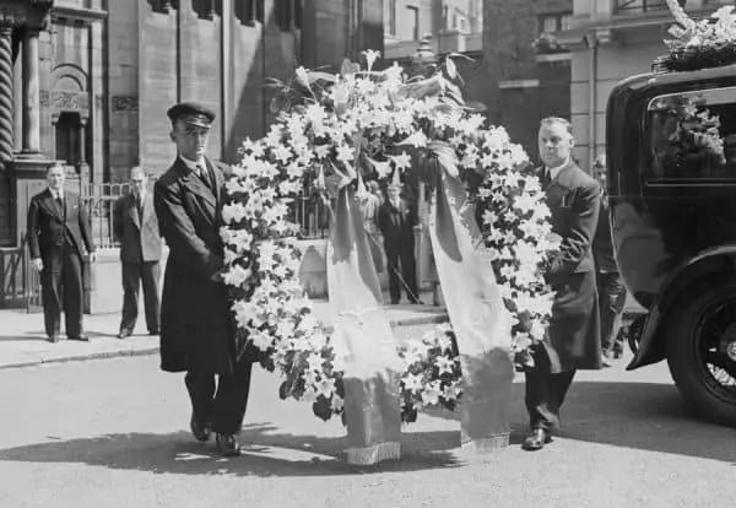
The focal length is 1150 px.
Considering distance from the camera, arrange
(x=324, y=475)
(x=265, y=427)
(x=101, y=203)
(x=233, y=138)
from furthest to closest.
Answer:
1. (x=233, y=138)
2. (x=101, y=203)
3. (x=265, y=427)
4. (x=324, y=475)

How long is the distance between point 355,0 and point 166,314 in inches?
1164

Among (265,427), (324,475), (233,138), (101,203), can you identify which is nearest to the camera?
(324,475)

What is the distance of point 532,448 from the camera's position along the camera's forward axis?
7188 millimetres

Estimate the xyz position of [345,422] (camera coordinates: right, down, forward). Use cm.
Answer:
(-13, 99, 675)

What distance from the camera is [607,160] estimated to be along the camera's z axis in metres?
9.27

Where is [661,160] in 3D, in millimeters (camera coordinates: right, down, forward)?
(2258, -721, 8852)

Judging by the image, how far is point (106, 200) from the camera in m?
18.1

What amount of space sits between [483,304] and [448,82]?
4.56 ft

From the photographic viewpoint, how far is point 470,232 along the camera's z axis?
7.12 m

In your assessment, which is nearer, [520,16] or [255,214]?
[255,214]

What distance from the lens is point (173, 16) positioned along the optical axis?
30.2m

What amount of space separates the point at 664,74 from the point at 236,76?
24.2m

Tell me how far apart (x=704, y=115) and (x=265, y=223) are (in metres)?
3.70

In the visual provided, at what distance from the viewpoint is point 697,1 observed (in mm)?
23094

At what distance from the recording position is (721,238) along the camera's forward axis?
8430 mm

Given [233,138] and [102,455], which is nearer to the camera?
[102,455]

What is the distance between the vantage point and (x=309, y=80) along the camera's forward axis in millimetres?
7039

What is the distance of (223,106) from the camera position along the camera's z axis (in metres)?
31.8

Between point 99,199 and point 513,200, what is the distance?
12.1 meters

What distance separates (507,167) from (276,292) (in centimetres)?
162

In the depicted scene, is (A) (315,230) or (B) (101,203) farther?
(B) (101,203)

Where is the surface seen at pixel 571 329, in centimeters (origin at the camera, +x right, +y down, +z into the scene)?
(130, 48, 738)
